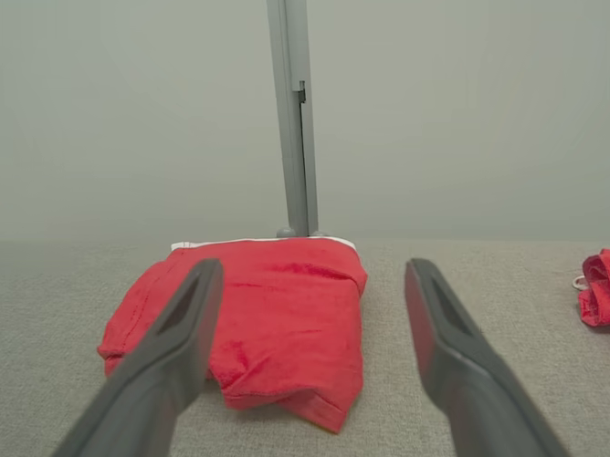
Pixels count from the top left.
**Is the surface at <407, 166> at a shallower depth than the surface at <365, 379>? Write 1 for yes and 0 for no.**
0

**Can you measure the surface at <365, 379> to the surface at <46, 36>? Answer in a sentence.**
My estimate is 32.1 inches.

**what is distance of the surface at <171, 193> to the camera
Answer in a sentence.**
It's 33.8 inches away.

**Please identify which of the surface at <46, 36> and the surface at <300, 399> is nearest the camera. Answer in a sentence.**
The nearer one is the surface at <300, 399>.

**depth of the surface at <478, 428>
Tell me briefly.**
Looks like 2.7 inches.

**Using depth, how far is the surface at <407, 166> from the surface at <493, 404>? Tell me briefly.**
27.9 inches or so.

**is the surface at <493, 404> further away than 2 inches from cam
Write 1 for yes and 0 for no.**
1

